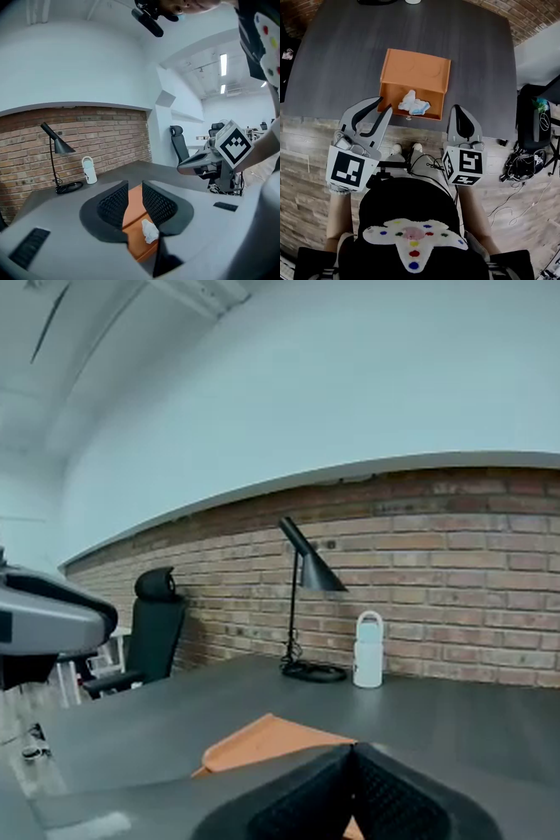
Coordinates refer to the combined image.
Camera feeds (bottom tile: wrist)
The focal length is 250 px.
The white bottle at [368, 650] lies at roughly 65.1 centimeters from the camera.
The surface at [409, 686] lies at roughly 60.9 centimeters from the camera.
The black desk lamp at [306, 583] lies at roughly 77.2 centimeters from the camera.
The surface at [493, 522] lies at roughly 60.8 centimeters from the camera.
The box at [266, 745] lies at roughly 30.3 centimeters from the camera.
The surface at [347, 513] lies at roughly 91.2 centimeters from the camera.
